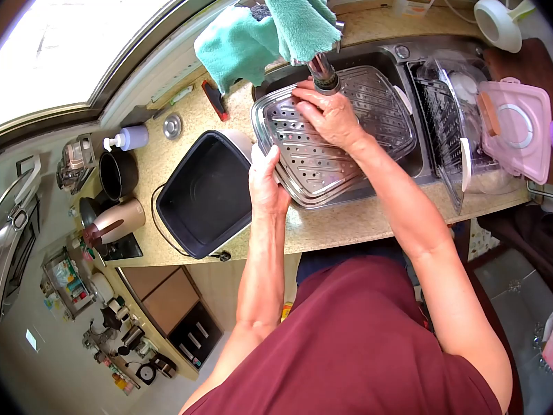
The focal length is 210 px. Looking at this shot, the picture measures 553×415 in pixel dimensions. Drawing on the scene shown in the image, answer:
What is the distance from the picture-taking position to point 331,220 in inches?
21.29

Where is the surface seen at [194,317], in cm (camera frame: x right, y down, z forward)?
(-88.0, 114.9, 192.6)

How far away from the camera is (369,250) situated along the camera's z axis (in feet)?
1.824

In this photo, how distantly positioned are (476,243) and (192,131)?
1.783 meters

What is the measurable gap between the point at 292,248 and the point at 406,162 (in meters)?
0.434

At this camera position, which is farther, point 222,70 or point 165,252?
point 165,252

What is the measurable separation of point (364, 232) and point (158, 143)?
28.06 inches

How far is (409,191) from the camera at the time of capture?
279mm

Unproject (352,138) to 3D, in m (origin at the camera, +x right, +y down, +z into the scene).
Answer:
(0.121, -0.112, 0.316)

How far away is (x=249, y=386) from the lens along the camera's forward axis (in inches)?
7.35

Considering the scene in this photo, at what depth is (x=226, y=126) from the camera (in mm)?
542

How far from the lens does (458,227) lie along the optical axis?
1.077 m

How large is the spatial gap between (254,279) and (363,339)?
0.217 metres

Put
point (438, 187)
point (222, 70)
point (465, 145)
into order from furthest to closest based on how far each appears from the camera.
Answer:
point (438, 187) → point (222, 70) → point (465, 145)

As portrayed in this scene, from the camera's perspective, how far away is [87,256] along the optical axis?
132.5 cm

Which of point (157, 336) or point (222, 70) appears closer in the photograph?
point (222, 70)

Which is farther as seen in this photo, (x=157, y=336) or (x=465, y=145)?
(x=157, y=336)

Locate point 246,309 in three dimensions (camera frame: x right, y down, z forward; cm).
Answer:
(-5.6, 18.5, 35.4)

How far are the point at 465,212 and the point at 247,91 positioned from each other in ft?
2.162

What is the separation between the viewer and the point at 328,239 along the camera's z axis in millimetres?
562

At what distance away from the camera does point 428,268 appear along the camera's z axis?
0.251m

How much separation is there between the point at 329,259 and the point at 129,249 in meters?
2.357

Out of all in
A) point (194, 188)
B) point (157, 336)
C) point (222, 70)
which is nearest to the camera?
point (222, 70)
